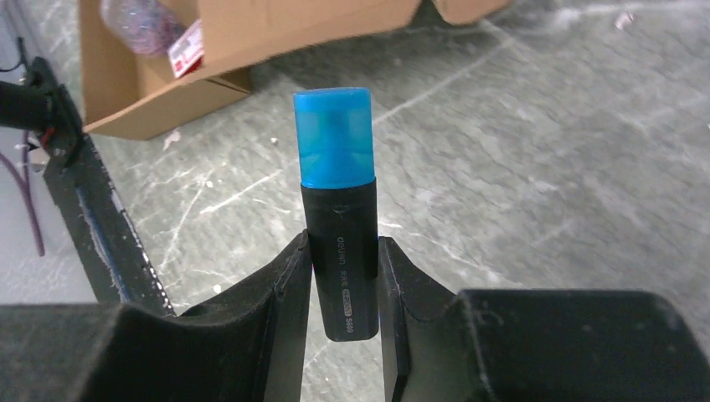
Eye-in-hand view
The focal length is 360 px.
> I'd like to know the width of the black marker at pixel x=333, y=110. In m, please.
0.026 m wide.
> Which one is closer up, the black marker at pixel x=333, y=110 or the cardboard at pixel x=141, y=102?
I'd say the black marker.
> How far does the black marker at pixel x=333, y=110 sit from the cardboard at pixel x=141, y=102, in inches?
It's about 11.4 in.
